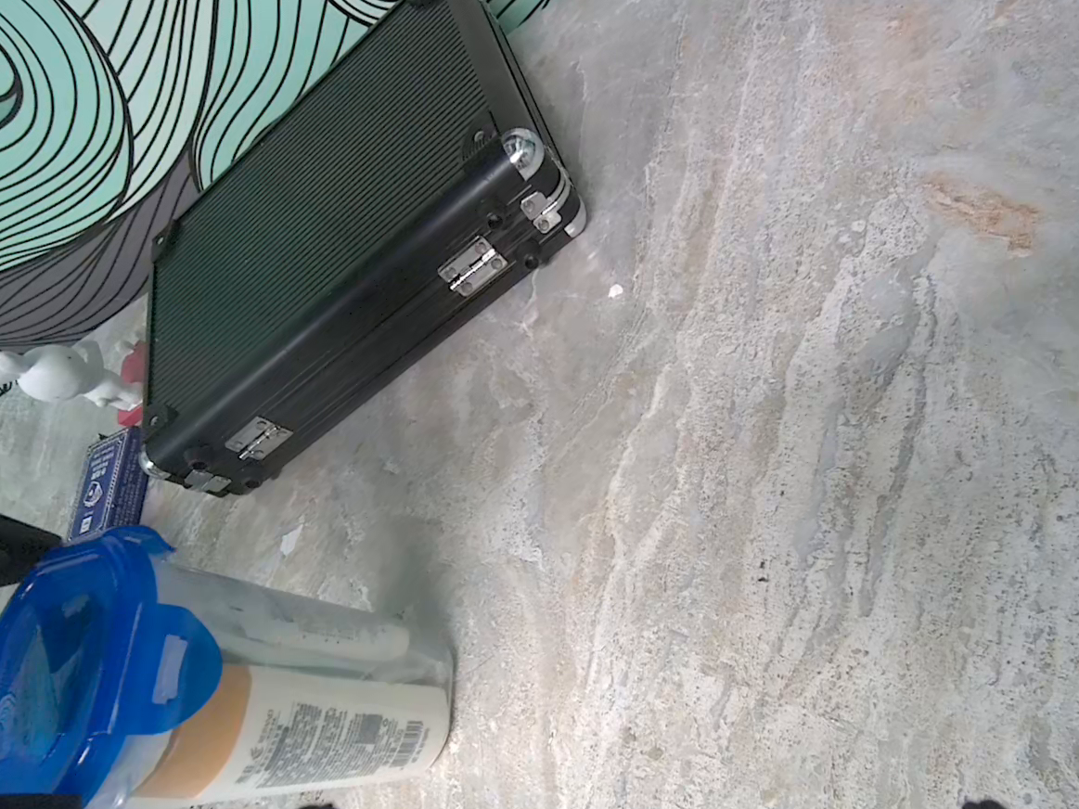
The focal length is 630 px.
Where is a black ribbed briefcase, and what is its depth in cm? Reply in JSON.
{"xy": [396, 199], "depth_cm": 34.2}
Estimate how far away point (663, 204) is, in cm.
34.0
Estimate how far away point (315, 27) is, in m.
0.453
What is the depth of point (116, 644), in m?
0.183
